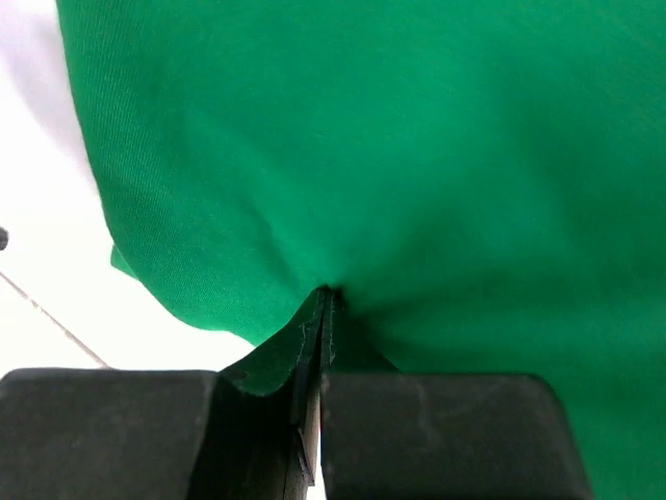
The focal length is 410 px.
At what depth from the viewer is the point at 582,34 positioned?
0.081 m

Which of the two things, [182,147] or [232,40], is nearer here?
[232,40]

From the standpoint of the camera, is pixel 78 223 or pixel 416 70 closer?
pixel 416 70

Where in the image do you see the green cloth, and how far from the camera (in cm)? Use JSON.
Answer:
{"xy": [395, 167], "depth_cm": 11.3}

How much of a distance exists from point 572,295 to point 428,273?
0.132ft

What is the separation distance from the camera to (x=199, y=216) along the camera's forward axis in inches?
6.07

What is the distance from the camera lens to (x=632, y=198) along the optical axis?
0.093m

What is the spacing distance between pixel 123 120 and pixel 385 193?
0.092 metres

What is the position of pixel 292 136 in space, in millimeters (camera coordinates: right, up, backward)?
(-14, 32, -120)

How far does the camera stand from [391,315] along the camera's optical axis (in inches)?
5.56

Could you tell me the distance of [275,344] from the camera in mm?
93

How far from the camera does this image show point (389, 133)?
0.108 m

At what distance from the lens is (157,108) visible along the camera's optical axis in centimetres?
13.2

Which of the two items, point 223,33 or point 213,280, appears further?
point 213,280

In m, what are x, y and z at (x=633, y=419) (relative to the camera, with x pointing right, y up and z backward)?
(0.091, -0.053, -0.126)

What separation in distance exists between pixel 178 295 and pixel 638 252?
16.8cm

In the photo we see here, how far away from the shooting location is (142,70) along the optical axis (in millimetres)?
125

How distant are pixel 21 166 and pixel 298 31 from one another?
0.164m
